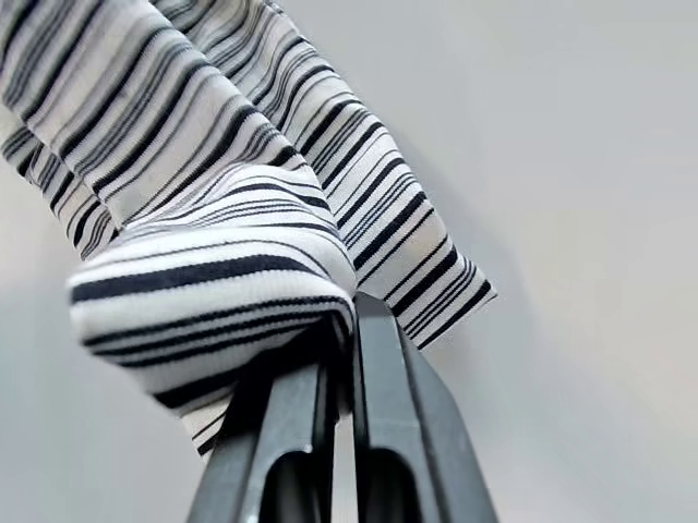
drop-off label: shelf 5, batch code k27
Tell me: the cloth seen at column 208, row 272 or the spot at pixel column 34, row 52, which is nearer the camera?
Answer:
Pretty sure it's the cloth seen at column 208, row 272.
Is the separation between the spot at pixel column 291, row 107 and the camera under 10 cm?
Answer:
no
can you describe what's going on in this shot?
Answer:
a dark gripper reaches in from the bottom and is pinching a white cloth with black and grey stripes. the cloth is bunched up near the fingertips and spreads toward the upper left. behind it is a plain, pale grey background.
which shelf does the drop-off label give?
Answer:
the label gives shelf 5.
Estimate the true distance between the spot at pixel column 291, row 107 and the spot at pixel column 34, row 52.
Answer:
Roughly 9.7 cm.
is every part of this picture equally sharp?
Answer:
no, some parts look soft and blurry while others are clearer.
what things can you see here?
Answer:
a striped cloth, dark gripper fingers and a pale surface
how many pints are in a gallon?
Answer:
there are 8 pints in a gallon.
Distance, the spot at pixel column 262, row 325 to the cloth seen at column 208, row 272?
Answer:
roughly 1.4 cm
